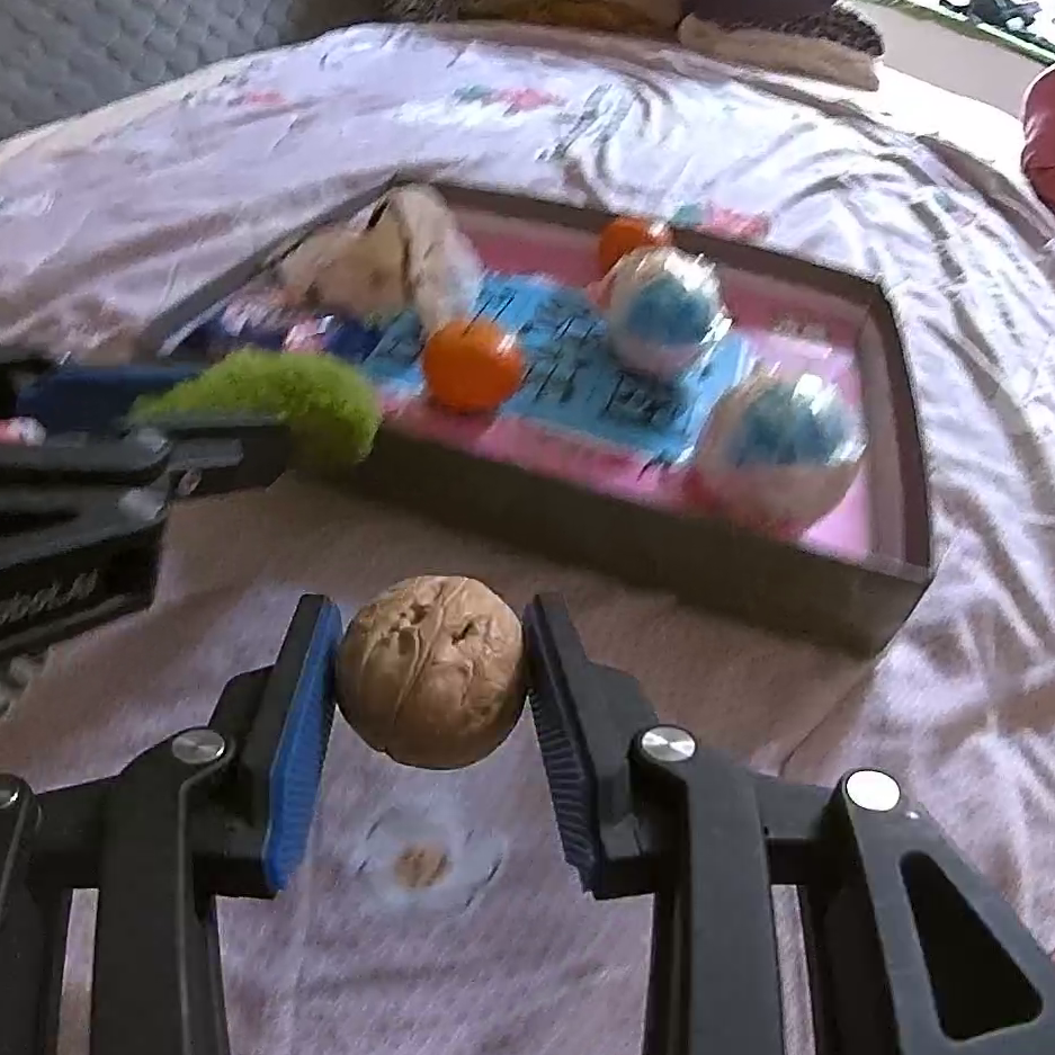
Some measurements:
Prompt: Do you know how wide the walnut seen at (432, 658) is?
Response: about 0.029 m

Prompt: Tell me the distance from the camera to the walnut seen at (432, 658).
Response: about 0.100 m

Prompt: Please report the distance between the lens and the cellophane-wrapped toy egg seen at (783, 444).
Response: about 0.170 m

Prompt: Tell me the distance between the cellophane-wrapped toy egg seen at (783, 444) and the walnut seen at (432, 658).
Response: about 0.122 m

